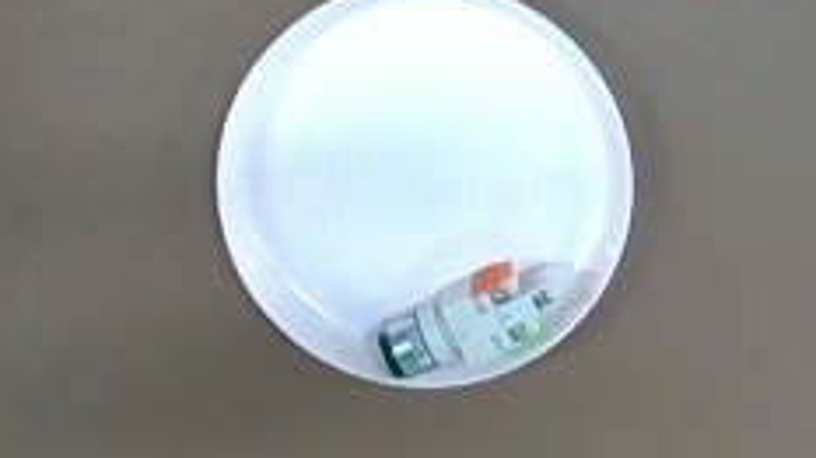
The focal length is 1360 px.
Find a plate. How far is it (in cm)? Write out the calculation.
Position in the image: (425, 138)
Edge pixels: (218, 183), (632, 183)
Apparent size = 632 - 218 = 414 px
True size ≈ 18.5 cm
Distance from the camera = focal length · true size / apparent size = 1360 · 18.5 / 414 = 60.8 cm
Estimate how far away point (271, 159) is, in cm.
61.4
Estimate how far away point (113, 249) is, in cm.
63.0
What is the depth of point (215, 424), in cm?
64.2
